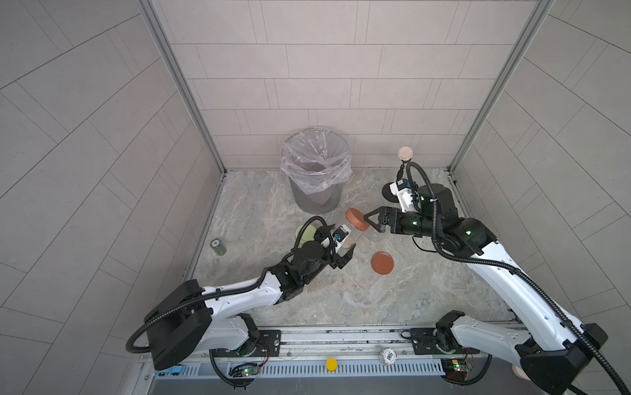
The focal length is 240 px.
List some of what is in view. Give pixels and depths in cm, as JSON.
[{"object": "metal mesh waste bin", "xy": [303, 200], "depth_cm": 107.3}]
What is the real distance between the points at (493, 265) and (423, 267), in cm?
49.3
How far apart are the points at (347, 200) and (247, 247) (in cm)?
47.0
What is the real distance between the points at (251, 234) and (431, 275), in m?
0.711
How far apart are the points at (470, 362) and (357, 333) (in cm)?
33.1
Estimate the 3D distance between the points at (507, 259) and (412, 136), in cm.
77.4
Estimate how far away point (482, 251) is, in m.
0.461
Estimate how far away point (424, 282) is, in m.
0.870
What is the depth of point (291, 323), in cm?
78.2
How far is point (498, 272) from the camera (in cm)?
44.0
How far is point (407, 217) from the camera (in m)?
0.607
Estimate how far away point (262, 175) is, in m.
1.198
